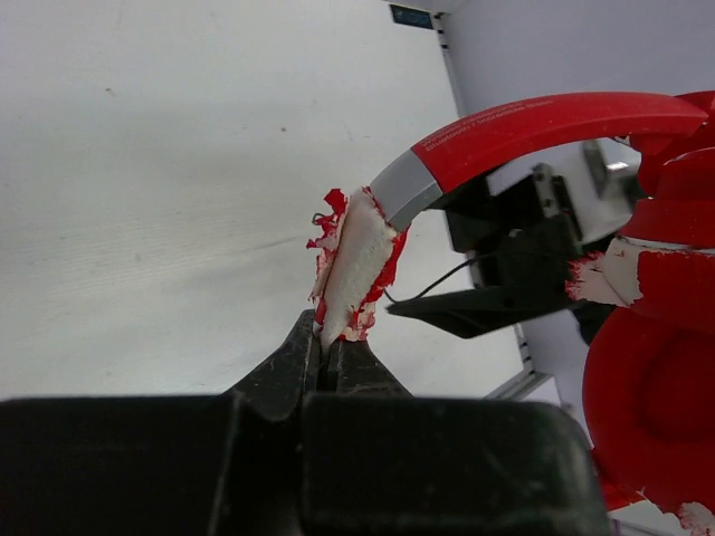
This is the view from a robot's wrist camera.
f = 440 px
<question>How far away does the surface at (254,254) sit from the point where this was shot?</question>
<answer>I'd say 536 mm.</answer>
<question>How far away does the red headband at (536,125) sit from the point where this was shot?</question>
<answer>I'd say 101 mm.</answer>
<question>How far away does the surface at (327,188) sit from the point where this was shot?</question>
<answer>I'd say 615 mm.</answer>
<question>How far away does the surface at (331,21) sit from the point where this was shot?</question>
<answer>I'd say 658 mm.</answer>
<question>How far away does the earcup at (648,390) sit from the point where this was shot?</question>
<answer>I'd say 144 mm.</answer>
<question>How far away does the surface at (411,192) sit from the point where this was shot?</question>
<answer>I'd say 103 mm.</answer>
